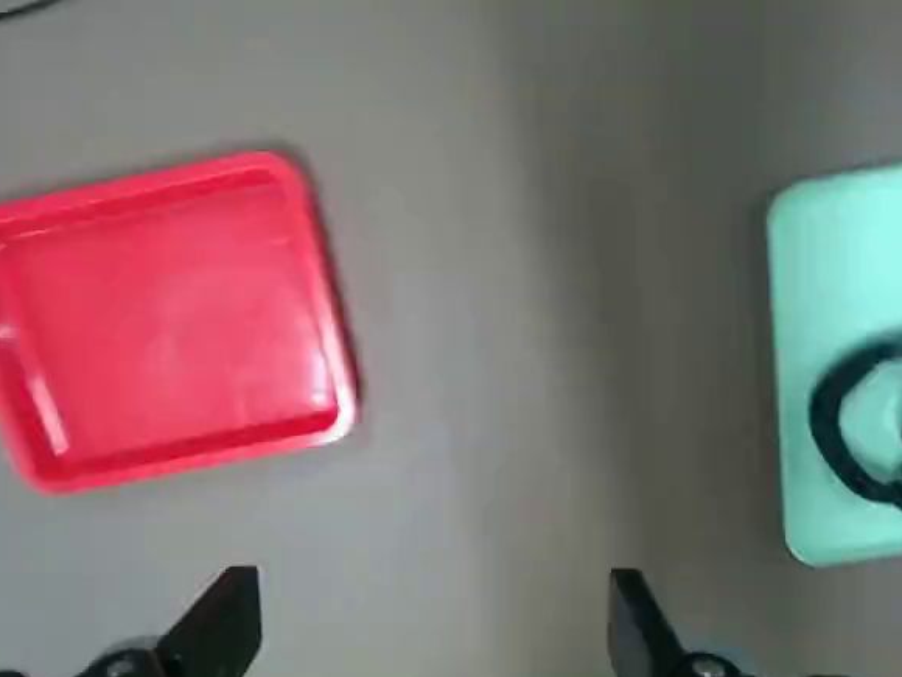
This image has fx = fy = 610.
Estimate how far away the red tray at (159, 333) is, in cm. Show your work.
Physical size ~ 26.5 cm
Edge pixels: (125, 180), (185, 469)
Size in the image = sqrt((185 - 125)**2 + (469 - 180)**2) = 295 px
Distance from the camera = focal length * physical size / size in the image = 610 * 26.5 / 295 = 54.8 cm
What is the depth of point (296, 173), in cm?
50.8
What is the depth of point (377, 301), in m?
0.561
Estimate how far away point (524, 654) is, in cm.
64.7
